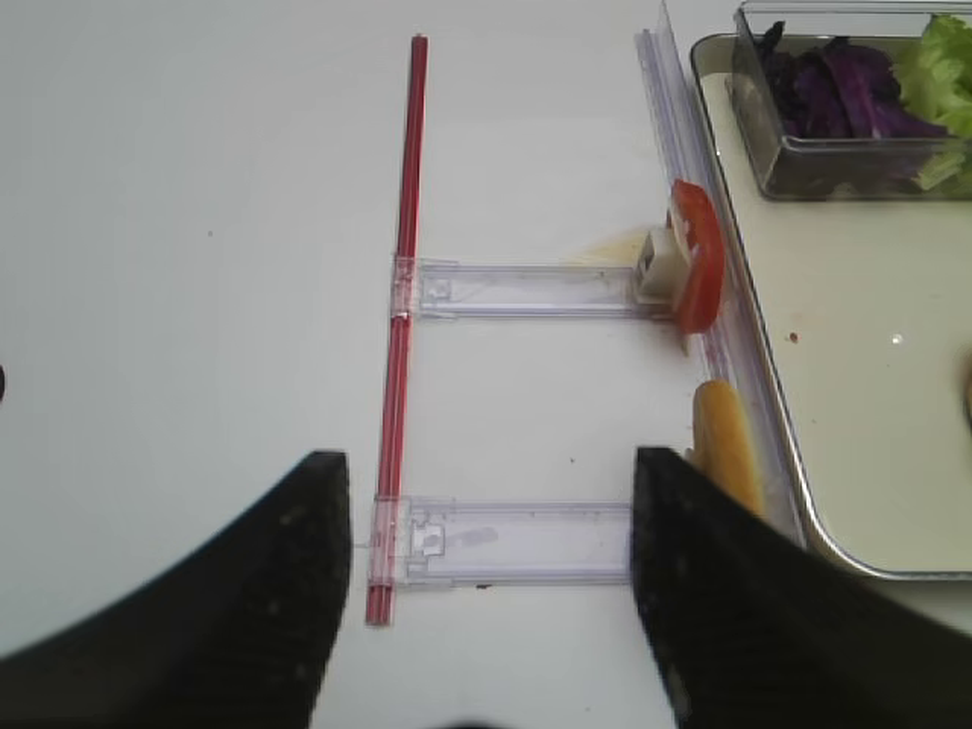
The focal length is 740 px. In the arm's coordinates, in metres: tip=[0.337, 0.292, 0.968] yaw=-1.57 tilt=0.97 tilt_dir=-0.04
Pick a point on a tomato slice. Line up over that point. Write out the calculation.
Tomato slice: at (693, 213)
Spot straight below the gripper: (461, 702)
Gap right in the picture ≈ 0.113 m
Gap up in the picture ≈ 0.211 m
Picture right, in the arm's axes = (cos(yaw), sin(yaw)) = (cos(-1.57), sin(-1.57)) = (0.001, -1.000)
Picture up, in the arm's axes = (-sin(yaw), cos(yaw)) = (1.000, 0.001)
Move = gap right × picture right + gap up × picture up = 0.113 × (0.001, -1.000) + 0.211 × (1.000, 0.001) = (0.211, -0.113) m
New position = tip + move = (0.337, 0.292) + (0.211, -0.113) = (0.548, 0.179) m
Length of the move = √(0.211² + (-0.113)²) = 0.239 m
Lined up before the move (within 0.02 m)? 0.239 ≥ 0.02, so no
